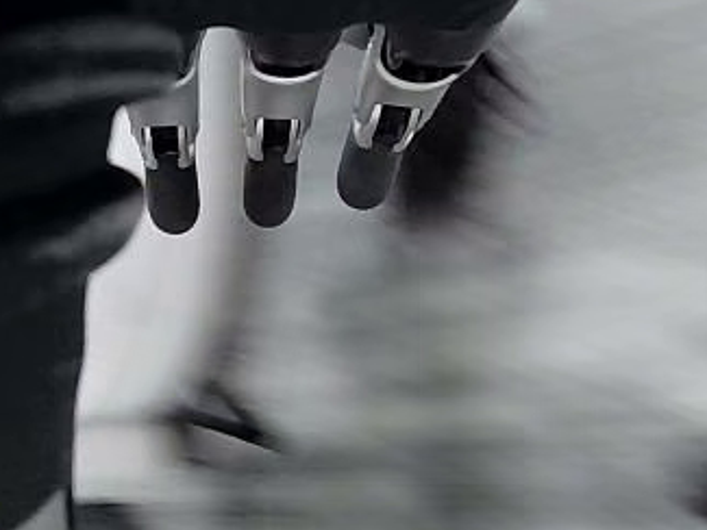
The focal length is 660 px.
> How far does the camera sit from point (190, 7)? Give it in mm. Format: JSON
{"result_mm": 74}
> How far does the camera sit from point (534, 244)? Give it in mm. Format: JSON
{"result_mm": 595}
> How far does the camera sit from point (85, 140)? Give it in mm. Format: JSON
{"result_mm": 56}
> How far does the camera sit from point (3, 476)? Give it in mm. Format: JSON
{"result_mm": 57}
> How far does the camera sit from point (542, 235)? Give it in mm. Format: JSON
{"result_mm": 593}
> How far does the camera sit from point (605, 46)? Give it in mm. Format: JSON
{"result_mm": 599}
